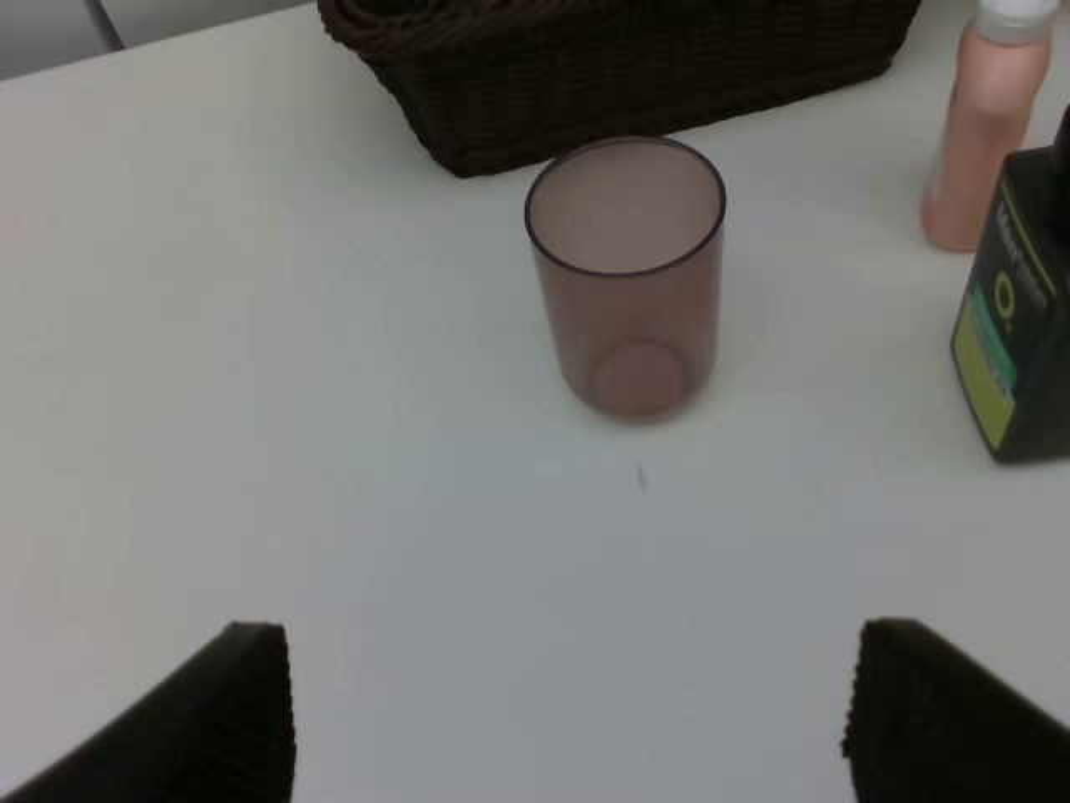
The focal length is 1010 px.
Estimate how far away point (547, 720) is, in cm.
33.5
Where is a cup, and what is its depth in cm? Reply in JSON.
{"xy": [627, 276], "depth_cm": 31.9}
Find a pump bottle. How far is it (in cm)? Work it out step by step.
Location: (1017, 320)
Edges: (1011, 156), (1011, 460)
Size in the image = 460 - 156 = 304 px
True size: about 10.7 cm
Distance from the camera = focal length * true size / size in the image = 1010 * 10.7 / 304 = 35.5 cm
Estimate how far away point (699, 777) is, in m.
0.32
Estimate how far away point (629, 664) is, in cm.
34.3
